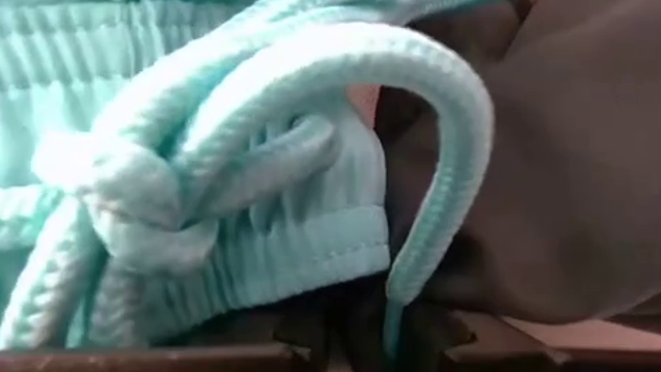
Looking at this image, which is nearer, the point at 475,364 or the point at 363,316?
the point at 475,364

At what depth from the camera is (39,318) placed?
6.4 centimetres

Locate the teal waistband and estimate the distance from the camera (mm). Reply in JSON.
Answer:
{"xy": [259, 262], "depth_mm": 76}

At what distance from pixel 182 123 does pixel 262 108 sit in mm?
12

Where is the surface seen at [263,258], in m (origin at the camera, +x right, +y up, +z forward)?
(-0.011, -0.012, 0.076)

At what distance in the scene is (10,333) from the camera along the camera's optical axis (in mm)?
64

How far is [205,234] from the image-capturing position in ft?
0.23

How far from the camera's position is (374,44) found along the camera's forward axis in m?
0.06

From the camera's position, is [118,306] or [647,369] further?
[118,306]

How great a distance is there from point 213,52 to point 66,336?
0.05 meters

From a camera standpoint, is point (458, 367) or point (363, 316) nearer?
point (458, 367)

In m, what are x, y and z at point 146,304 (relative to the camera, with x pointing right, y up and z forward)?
(-0.029, -0.019, 0.071)

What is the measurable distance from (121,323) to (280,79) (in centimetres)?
4.5

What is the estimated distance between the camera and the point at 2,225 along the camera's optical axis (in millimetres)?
65

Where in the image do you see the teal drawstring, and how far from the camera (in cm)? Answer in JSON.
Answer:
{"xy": [416, 262], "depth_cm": 8.1}

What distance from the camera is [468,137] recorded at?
2.73 inches

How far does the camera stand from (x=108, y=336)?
0.223 ft

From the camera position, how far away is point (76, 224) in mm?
63

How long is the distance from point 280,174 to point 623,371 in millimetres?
49
